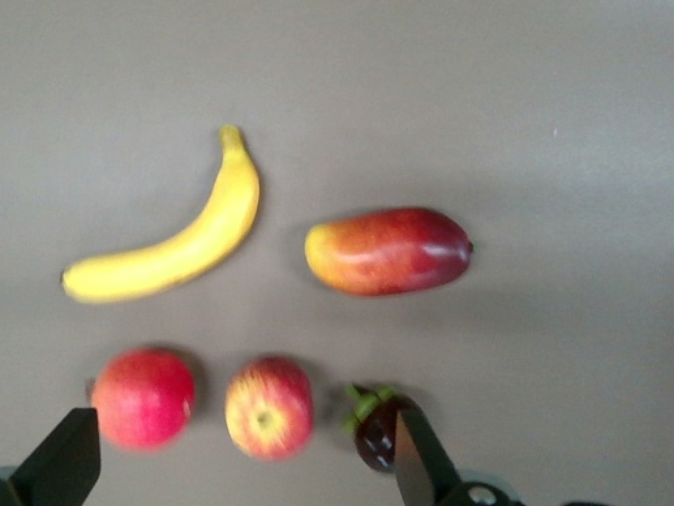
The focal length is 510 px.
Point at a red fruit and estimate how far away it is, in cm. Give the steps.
Location: (142, 390)
Edge pixels: (91, 399), (193, 399)
Apparent span = 193 - 91 = 102 px
Actual span ≈ 7.7 cm
Distance = focal length · actual span / apparent span = 510 · 7.7 / 102 = 38.5 cm
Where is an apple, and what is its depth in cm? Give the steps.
Location: (270, 393)
Edge pixels: (226, 408), (312, 408)
Apparent span = 312 - 226 = 86 px
Actual span ≈ 6.4 cm
Distance = focal length · actual span / apparent span = 510 · 6.4 / 86 = 38.0 cm
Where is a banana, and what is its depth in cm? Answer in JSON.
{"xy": [146, 271], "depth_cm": 39.9}
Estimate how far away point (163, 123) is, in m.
0.418
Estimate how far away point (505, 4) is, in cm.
38.4
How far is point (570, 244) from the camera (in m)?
0.400
